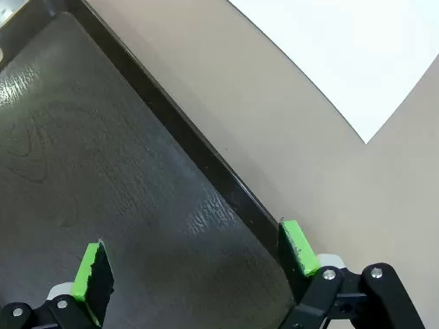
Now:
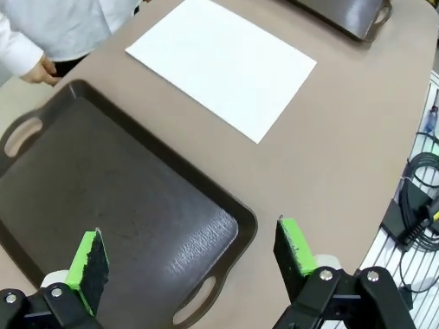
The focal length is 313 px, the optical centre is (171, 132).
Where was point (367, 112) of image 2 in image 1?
out of view
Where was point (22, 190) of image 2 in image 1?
out of view
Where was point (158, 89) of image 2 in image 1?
[199, 8]
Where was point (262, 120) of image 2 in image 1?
[382, 105]
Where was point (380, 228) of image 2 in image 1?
out of view
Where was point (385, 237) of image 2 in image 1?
out of view
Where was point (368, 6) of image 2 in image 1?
out of view
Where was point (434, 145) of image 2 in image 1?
out of view
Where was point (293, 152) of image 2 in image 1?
[418, 178]
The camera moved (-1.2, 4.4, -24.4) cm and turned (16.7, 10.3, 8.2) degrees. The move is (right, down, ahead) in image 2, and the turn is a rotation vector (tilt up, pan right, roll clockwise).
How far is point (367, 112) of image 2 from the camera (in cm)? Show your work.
In image 1: out of view, so can't triangulate
Estimated depth ≈ 49.4 cm
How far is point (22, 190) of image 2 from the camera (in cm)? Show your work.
In image 1: out of view, so can't triangulate
Estimated depth ≈ 46.4 cm
